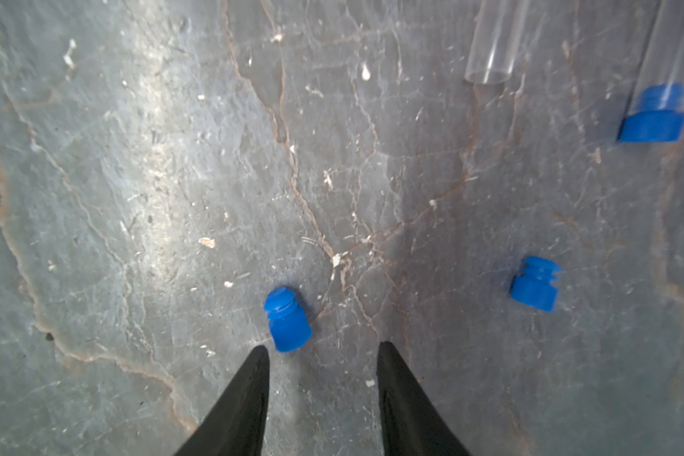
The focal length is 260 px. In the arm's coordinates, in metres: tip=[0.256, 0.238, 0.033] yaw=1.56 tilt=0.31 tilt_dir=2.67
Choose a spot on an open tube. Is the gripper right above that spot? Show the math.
Open tube: at (490, 51)
Spot straight below the gripper: (314, 329)
Offset right in the image ≈ 0.069 m
Offset up in the image ≈ 0.110 m
Image right, in the arm's axes = (cos(yaw), sin(yaw)) = (cos(1.56), sin(1.56)) = (0.011, 1.000)
Image up, in the arm's axes = (-sin(yaw), cos(yaw)) = (-1.000, 0.011)
Move = offset right * image right + offset up * image up = 0.069 * (0.011, 1.000) + 0.110 * (-1.000, 0.011) = (-0.109, 0.070) m
Goal = tip + move = (0.256, 0.238) + (-0.109, 0.070) = (0.147, 0.308) m
Distance to move = sqrt((-0.109)^2 + 0.070^2) = 0.130 m
Lined up (within 0.02 m)? 0.130 >= 0.02, so no
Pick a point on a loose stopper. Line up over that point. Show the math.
Loose stopper: at (288, 319)
Spot straight below the gripper: (314, 329)
Offset right in the image ≈ -0.012 m
Offset up in the image ≈ 0.009 m
Image right, in the arm's axes = (cos(yaw), sin(yaw)) = (cos(1.56), sin(1.56)) = (0.011, 1.000)
Image up, in the arm's axes = (-sin(yaw), cos(yaw)) = (-1.000, 0.011)
Move = offset right * image right + offset up * image up = -0.012 * (0.011, 1.000) + 0.009 * (-1.000, 0.011) = (-0.009, -0.012) m
Goal = tip + move = (0.256, 0.238) + (-0.009, -0.012) = (0.247, 0.226) m
Distance to move = sqrt((-0.009)^2 + (-0.012)^2) = 0.015 m
Lined up already (within 0.02 m)? 0.015 < 0.02, so yes
